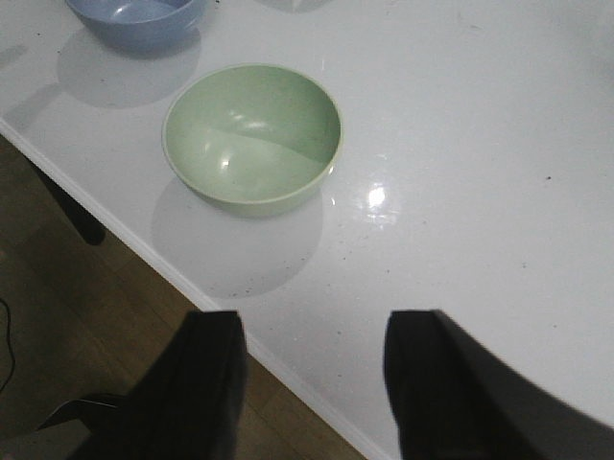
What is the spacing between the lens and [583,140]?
42.7 centimetres

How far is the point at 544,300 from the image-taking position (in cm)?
35.1

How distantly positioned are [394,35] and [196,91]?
0.237 metres

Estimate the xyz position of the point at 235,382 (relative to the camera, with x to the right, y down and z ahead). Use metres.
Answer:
(-0.014, 0.033, 0.096)

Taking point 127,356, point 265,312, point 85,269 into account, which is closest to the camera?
point 265,312

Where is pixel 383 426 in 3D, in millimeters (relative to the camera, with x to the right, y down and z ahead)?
(51, 134, 307)

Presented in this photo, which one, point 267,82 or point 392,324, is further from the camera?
point 267,82

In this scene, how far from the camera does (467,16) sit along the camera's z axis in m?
0.509

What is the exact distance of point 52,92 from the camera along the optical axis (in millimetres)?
444

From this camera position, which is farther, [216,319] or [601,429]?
[216,319]

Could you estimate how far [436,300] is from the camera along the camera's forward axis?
0.349 meters

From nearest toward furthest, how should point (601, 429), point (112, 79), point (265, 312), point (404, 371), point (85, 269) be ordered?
point (601, 429)
point (404, 371)
point (265, 312)
point (112, 79)
point (85, 269)

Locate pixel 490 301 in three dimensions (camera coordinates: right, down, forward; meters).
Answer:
(0.138, 0.061, 0.350)

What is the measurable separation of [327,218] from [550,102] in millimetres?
249

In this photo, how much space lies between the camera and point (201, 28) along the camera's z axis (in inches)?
19.37

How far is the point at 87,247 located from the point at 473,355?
1.299 metres

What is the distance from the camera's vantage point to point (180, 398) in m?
0.081

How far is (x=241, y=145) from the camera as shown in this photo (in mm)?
397

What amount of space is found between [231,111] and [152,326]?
0.886m

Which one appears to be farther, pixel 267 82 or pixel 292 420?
pixel 292 420

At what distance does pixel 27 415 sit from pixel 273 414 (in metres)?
0.543

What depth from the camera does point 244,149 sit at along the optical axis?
0.397 metres

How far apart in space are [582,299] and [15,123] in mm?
490
